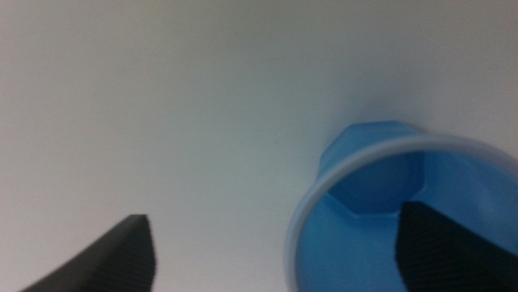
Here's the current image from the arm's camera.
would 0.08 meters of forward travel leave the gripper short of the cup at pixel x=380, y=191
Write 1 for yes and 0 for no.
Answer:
0
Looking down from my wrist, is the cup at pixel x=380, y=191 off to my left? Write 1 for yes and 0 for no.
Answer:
0
